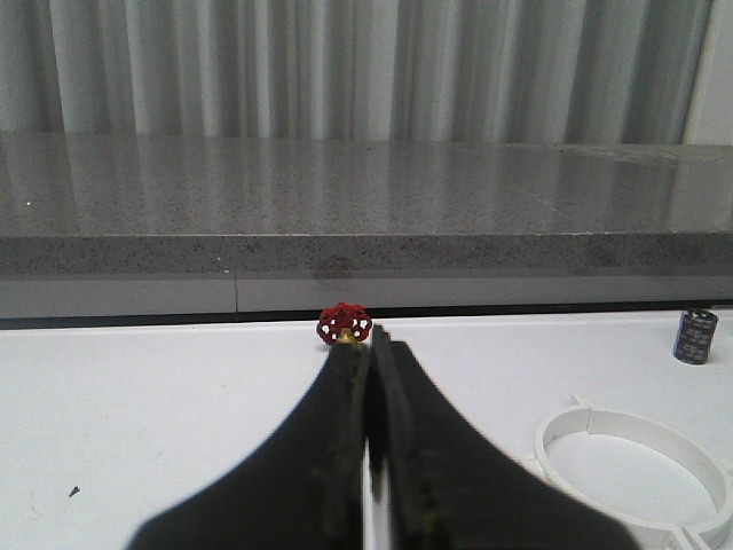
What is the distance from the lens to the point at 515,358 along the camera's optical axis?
0.53 metres

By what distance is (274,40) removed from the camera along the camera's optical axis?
1.03 m

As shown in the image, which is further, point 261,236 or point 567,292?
point 567,292

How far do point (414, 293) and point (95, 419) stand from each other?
325mm

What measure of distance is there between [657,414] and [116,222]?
1.730ft

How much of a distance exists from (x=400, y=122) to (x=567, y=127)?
0.35 meters

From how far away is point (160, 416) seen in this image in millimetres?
436

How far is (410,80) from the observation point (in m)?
1.11

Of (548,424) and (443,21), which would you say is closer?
(548,424)

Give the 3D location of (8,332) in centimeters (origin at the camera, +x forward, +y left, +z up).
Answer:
(54.8, 34.7, -8.1)

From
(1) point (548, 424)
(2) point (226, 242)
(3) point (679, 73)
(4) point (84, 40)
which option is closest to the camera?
(1) point (548, 424)

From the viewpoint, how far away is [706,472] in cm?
38.7

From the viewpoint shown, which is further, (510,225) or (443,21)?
(443,21)

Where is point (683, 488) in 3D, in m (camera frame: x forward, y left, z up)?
(0.382, -0.213, -0.161)

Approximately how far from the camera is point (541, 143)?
1168 millimetres

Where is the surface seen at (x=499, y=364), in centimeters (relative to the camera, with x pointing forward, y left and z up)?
(52.0, -12.2, -10.7)

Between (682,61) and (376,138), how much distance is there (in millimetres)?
632

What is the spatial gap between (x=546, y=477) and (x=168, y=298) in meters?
0.40

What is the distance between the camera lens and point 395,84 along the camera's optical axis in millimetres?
1083

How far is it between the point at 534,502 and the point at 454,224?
548 mm

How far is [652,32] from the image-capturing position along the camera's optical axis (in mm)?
1117

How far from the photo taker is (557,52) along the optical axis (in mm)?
1118

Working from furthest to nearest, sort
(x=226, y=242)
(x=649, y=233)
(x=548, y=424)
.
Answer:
(x=649, y=233) → (x=226, y=242) → (x=548, y=424)
